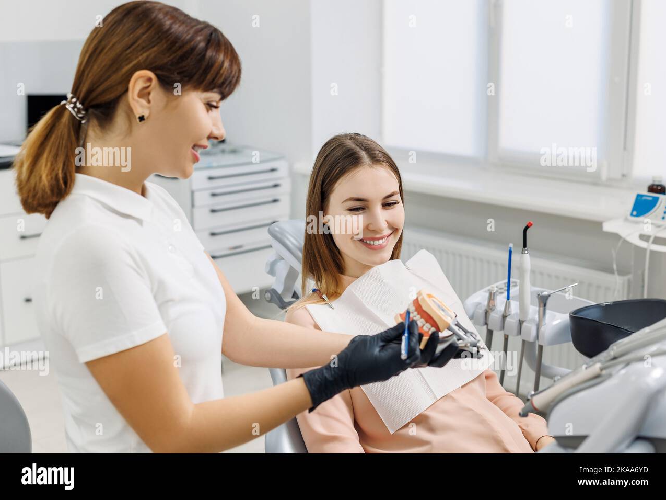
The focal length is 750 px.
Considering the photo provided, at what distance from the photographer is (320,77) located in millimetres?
3483

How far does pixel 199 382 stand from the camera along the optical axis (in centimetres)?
115

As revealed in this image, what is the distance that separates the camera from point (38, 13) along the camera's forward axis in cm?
327

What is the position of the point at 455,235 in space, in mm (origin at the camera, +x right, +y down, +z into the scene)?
(522, -63, 3190)

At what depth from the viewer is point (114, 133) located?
108cm

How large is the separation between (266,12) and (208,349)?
279cm

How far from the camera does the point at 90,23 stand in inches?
137

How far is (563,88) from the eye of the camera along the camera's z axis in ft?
9.70

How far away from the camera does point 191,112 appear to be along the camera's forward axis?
3.56 ft

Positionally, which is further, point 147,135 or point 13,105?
point 13,105

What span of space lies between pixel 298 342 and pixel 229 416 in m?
0.36

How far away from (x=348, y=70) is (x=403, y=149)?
46cm

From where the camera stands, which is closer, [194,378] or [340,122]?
[194,378]

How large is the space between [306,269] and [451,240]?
1522 millimetres

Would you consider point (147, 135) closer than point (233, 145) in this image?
Yes

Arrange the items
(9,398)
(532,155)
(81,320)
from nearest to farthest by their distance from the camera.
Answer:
(81,320) < (9,398) < (532,155)

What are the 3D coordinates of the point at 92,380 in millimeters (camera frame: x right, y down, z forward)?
(-334, 181, 1038)

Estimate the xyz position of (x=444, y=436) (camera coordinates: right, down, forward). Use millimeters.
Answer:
(211, 352, 1415)

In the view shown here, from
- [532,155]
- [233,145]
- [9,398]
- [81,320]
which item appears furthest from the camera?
[233,145]

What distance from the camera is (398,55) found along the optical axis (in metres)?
3.55

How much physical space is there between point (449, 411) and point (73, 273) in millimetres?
799

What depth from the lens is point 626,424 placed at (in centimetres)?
81

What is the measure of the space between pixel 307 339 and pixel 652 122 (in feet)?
6.23
